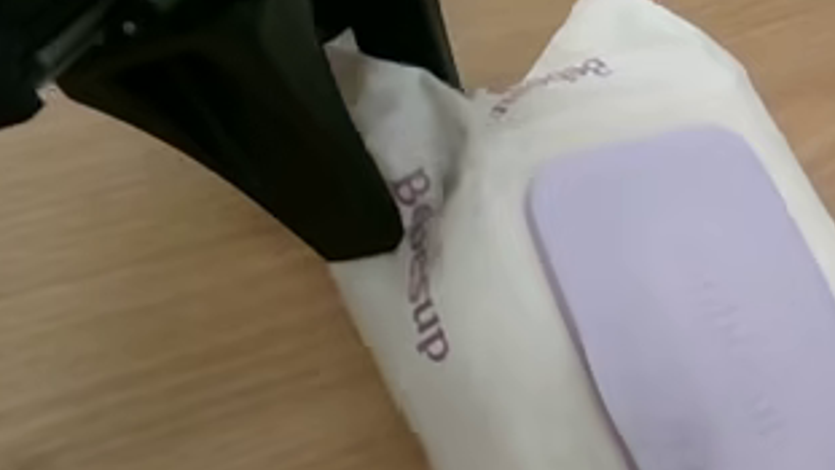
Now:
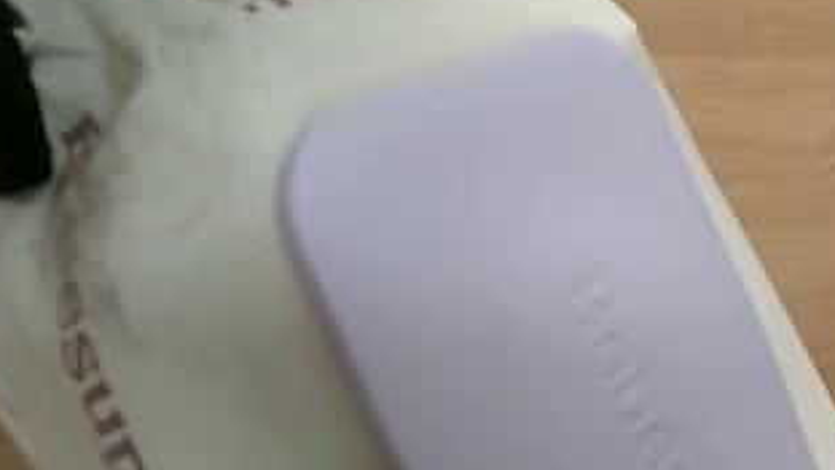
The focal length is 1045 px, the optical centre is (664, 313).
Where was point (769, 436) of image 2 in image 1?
[806, 383]
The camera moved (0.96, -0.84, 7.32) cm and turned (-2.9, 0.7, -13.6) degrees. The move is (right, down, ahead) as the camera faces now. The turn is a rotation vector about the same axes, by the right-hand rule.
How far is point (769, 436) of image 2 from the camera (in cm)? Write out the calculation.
Same point in image 1: (806, 383)
Lens distortion: small
Without the rotation = (806, 383) rotated by (2.9, -0.7, 13.6) degrees = (779, 360)
Shift in y = 360 − 436 = -76 px
Pixels from centre = 360 − 313 = 47 px
Depth = (focal length × move down − pixels from centre × move ahead) / shift = (1045 × (-0.84) − 47 × 7.32) / (-76) = (-877.8 − 344.04) / (-76) = -1221.84 / (-76) = 16.1 cm
